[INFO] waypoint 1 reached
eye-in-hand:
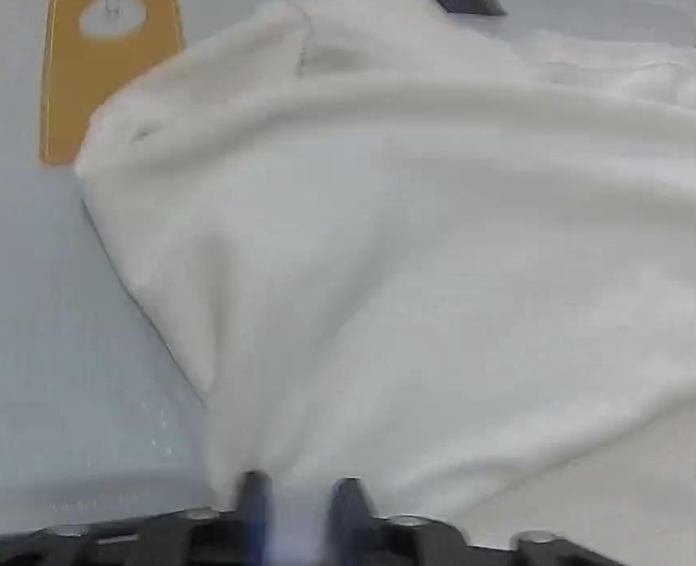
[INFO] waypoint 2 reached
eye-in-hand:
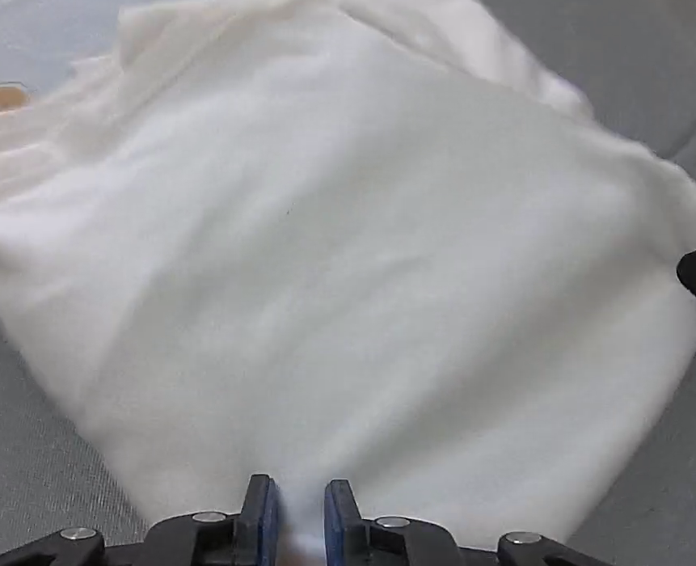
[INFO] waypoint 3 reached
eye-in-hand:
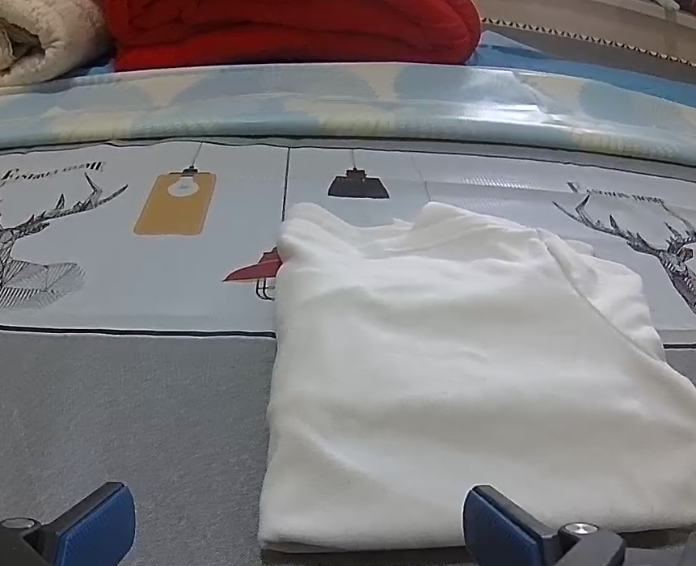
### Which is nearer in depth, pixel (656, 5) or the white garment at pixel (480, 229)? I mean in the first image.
white garment at pixel (480, 229)

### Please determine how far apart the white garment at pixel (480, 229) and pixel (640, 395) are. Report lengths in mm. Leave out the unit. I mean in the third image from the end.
80

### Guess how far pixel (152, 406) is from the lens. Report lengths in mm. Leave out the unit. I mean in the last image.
336

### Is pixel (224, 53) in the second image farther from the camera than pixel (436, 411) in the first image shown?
yep

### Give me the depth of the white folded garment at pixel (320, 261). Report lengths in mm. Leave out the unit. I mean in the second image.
181

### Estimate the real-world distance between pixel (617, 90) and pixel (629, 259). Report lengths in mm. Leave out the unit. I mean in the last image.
555

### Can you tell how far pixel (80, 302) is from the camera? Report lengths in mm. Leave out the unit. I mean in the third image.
412

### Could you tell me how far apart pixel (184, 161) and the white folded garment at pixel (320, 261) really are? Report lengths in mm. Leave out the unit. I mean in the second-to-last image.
59

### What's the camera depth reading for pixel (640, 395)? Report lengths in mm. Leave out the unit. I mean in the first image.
187

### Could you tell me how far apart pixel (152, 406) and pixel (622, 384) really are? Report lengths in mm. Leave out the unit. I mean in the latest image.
274

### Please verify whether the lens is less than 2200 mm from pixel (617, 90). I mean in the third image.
yep

